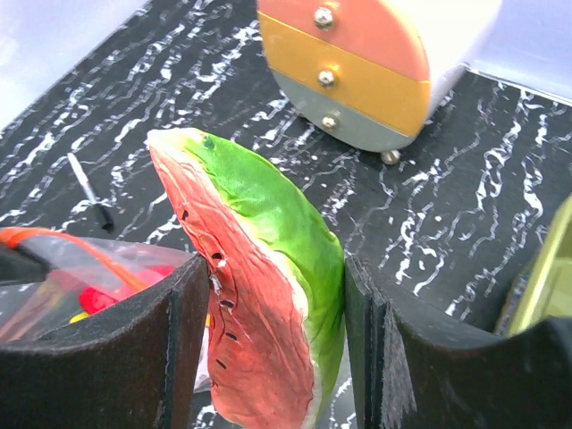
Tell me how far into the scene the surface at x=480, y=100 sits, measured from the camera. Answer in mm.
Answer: 559 millimeters
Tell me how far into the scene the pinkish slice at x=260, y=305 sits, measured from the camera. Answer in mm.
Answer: 132 millimeters
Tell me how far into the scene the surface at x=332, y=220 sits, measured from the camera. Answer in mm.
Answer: 505 millimeters
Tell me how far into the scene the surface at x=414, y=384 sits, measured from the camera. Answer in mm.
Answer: 66 millimeters
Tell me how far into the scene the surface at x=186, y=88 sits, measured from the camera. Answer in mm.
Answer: 658 millimeters
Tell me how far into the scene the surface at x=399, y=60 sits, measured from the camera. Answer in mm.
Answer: 363 millimeters
